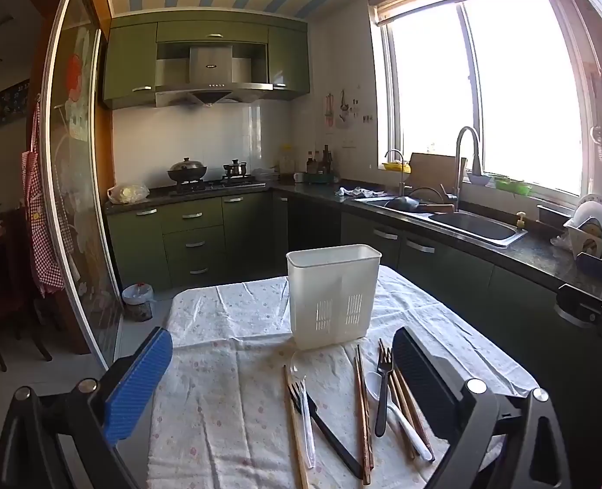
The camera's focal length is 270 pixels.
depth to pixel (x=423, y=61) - 4.3ft
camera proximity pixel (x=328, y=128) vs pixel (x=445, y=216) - pixel (x=445, y=216)
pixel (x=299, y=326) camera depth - 1.3ft
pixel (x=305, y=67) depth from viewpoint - 6.8ft
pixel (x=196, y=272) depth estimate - 6.4ft
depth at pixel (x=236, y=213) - 6.5ft
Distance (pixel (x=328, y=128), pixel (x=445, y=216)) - 4.7ft
